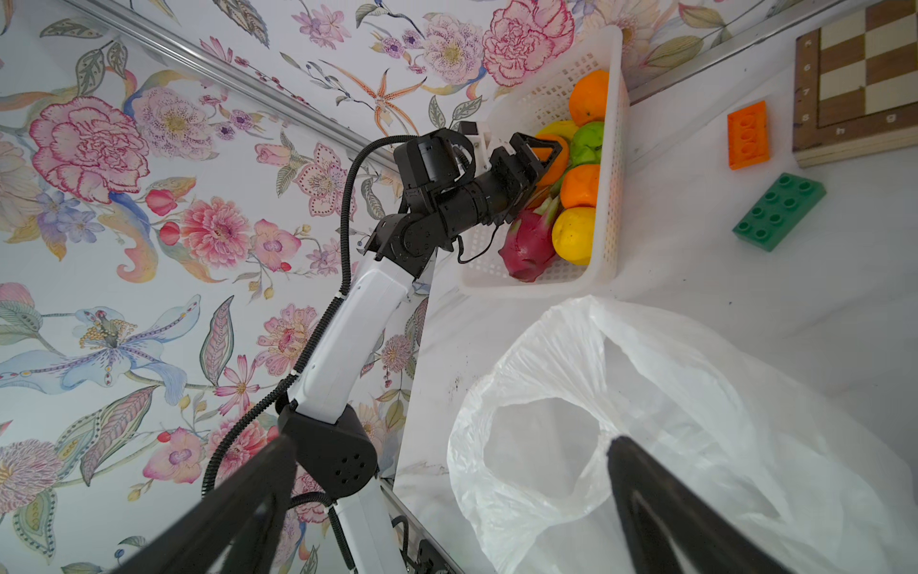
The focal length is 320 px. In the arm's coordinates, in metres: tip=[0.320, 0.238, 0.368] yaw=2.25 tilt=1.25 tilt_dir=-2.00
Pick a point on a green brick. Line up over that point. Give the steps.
Green brick: pixel (792, 196)
Going straight down, the gripper lands at: (774, 468)
Error right in the image ~ 0.103 m
Error up in the image ~ 0.202 m
Image right, in the arm's axes = (cos(yaw), sin(yaw)) = (cos(2.25), sin(2.25)) = (-0.628, 0.778)
Image up, in the arm's axes = (-sin(yaw), cos(yaw)) = (-0.778, -0.628)
Move = error right * image right + error up * image up = 0.103 * (-0.628, 0.778) + 0.202 * (-0.778, -0.628) = (-0.222, -0.047) m
Target = tip + move = (0.320, 0.238) + (-0.222, -0.047) = (0.098, 0.191) m
Length of the move = sqrt((-0.222)**2 + (-0.047)**2) = 0.227 m
Lined up already (within 0.02 m)? 0.227 >= 0.02, so no
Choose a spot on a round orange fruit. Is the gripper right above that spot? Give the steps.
Round orange fruit: pixel (543, 152)
Going straight down, the gripper lands at: (774, 468)
Error right in the image ~ -0.074 m
Error up in the image ~ 0.359 m
Image right, in the arm's axes = (cos(yaw), sin(yaw)) = (cos(2.25), sin(2.25)) = (-0.628, 0.778)
Image up, in the arm's axes = (-sin(yaw), cos(yaw)) = (-0.778, -0.628)
Move = error right * image right + error up * image up = -0.074 * (-0.628, 0.778) + 0.359 * (-0.778, -0.628) = (-0.233, -0.283) m
Target = tip + move = (0.320, 0.238) + (-0.233, -0.283) = (0.087, -0.045) m
Length of the move = sqrt((-0.233)**2 + (-0.283)**2) = 0.367 m
Lined up (within 0.02 m)? 0.367 >= 0.02, so no
